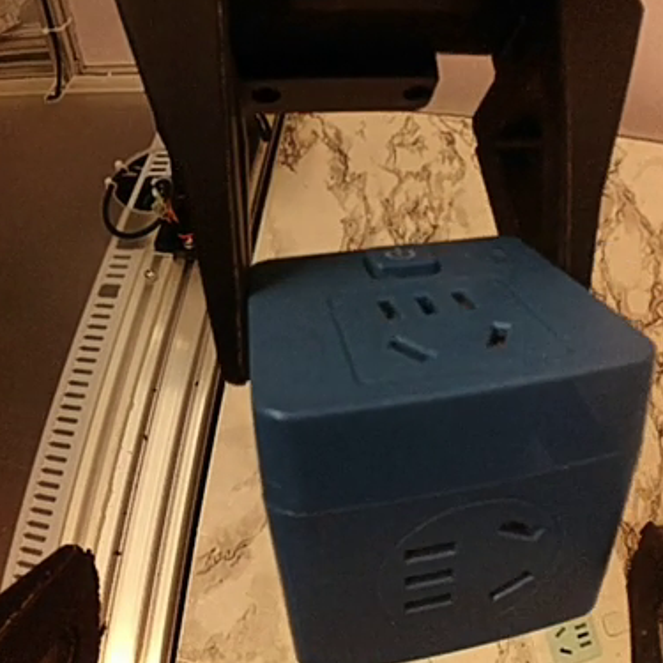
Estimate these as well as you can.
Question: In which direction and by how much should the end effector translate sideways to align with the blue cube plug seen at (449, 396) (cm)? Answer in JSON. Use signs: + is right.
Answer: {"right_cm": 1}

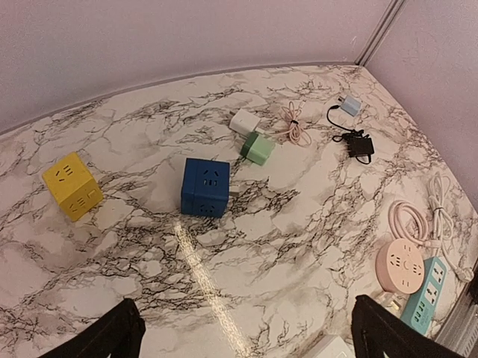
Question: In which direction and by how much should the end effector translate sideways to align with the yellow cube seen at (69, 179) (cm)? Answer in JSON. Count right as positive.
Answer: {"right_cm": -22}

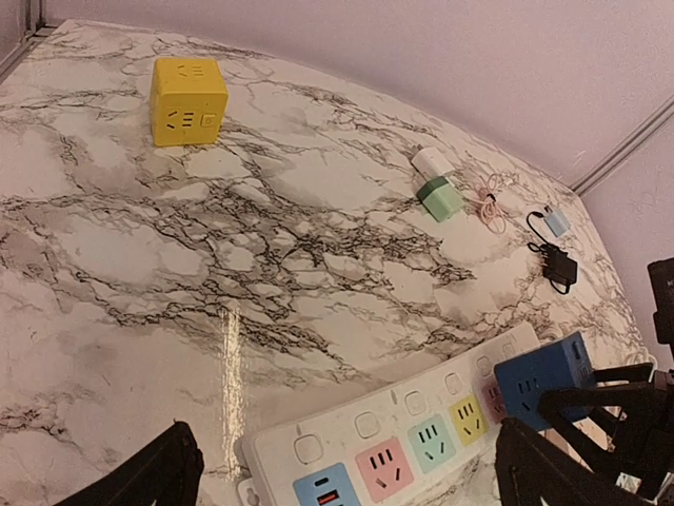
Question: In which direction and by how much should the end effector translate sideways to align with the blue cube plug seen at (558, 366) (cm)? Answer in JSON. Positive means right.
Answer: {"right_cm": 14}

